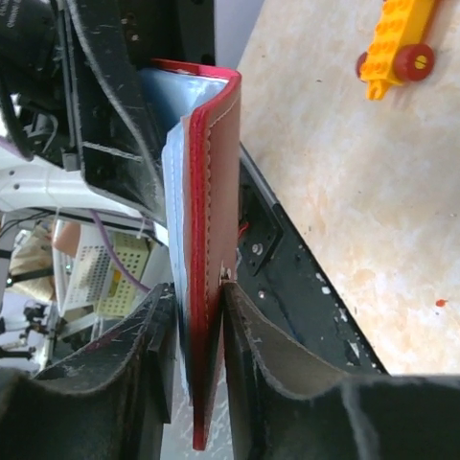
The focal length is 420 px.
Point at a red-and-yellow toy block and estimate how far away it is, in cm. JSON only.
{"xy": [395, 62], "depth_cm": 31.4}
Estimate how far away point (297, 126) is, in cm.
48.1
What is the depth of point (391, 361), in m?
0.30
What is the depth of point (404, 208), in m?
0.31
